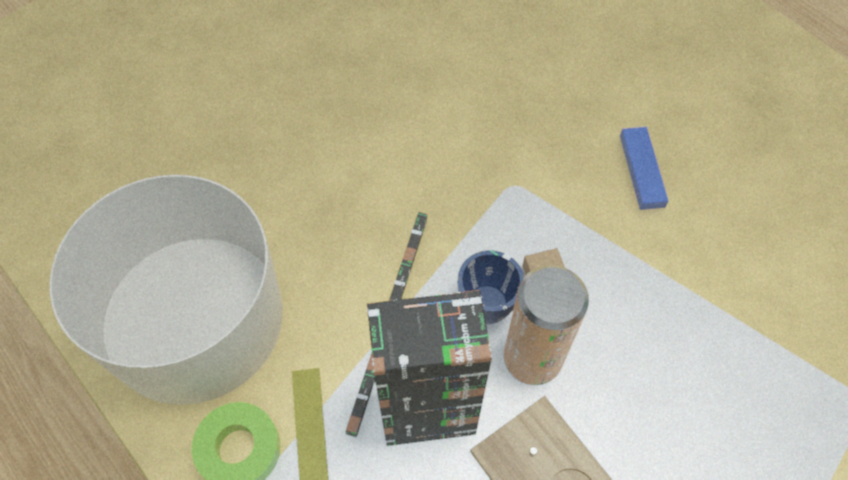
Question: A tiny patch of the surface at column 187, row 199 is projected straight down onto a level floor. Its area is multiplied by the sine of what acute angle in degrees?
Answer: 2

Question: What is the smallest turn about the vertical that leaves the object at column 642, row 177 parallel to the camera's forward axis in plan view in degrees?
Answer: 6

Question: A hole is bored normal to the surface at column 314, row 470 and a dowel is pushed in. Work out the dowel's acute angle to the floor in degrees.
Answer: 90

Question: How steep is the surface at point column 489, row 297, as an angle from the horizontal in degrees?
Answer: 0

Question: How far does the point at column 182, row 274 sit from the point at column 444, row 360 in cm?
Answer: 33.5

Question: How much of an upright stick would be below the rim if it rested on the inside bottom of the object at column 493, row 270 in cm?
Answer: 4.8

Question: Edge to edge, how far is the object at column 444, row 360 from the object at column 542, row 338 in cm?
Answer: 3.6

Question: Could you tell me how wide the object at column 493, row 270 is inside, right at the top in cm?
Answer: 5.0

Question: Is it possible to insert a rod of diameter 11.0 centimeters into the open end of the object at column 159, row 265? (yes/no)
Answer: Yes

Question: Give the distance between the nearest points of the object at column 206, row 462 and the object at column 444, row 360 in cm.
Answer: 8.8

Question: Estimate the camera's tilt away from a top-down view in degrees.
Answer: 29

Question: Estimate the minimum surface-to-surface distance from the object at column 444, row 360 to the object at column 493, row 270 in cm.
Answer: 4.4

